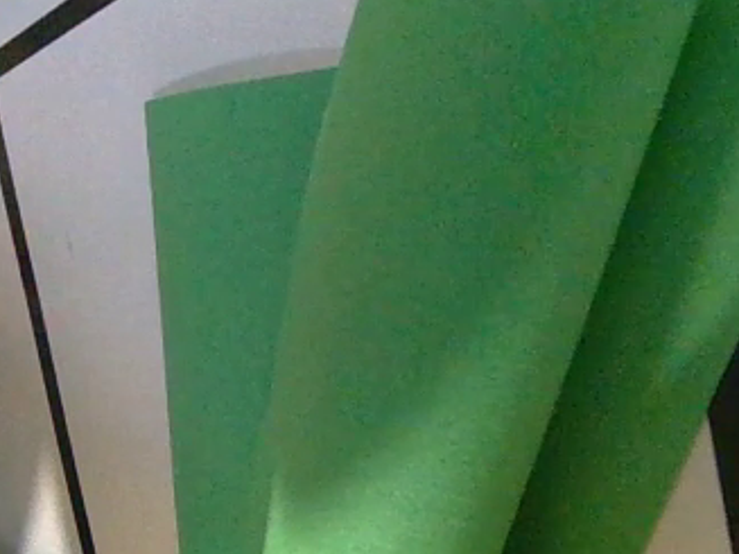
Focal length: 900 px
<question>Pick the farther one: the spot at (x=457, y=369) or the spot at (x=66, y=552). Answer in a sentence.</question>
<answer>The spot at (x=66, y=552), it's more distant.</answer>
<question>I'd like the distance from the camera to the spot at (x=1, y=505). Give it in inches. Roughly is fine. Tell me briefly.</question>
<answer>About 6 in.</answer>
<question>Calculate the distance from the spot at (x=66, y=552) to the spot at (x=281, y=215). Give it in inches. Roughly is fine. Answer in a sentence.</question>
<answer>That's roughly 3 in.</answer>
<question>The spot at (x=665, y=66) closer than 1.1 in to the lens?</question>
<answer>Nope.</answer>
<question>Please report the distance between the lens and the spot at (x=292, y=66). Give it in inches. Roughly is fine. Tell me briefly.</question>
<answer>Around 4 in.</answer>
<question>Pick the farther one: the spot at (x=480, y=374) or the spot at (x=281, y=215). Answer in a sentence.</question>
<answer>The spot at (x=281, y=215) is further.</answer>
